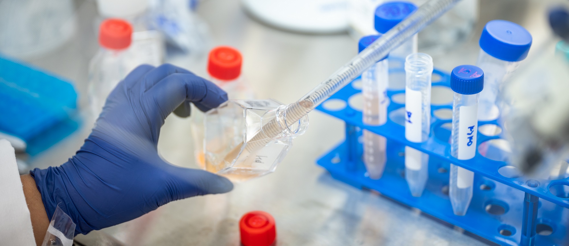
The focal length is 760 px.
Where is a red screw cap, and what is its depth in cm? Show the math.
Position in the image: (224, 63)
Endpoints: (209, 54), (240, 71)
Apparent span = √((240 - 209)² + (71 - 54)²) = 35 px
Physical span ≈ 2.6 cm
Distance from the camera = focal length · physical span / apparent span = 760 · 2.6 / 35 = 56.5 cm
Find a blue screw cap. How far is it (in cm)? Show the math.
Position in the image: (505, 40)
Endpoints: (482, 33), (529, 47)
Apparent span = √((529 - 482)² + (47 - 33)²) = 49 px
Physical span ≈ 3.2 cm
Distance from the camera = focal length · physical span / apparent span = 760 · 3.2 / 49 = 49.6 cm
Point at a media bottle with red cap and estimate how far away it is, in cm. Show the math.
Position in the image: (226, 81)
Endpoints: (197, 161), (234, 48)
Apparent span = √((234 - 197)² + (161 - 48)²) = 119 px
Physical span ≈ 8.9 cm
Distance from the camera = focal length · physical span / apparent span = 760 · 8.9 / 119 = 56.8 cm
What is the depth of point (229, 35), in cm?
77.3
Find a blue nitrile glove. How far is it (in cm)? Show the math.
Position in the image: (130, 153)
Endpoints: (50, 218), (202, 79)
Apparent span = √((202 - 50)² + (218 - 79)²) = 206 px
Physical span ≈ 13.6 cm
Distance from the camera = focal length · physical span / apparent span = 760 · 13.6 / 206 = 50.2 cm
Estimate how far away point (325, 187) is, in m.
0.571
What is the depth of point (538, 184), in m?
0.460
